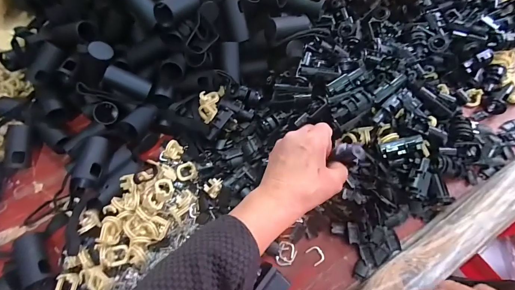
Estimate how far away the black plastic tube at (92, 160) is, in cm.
36.5
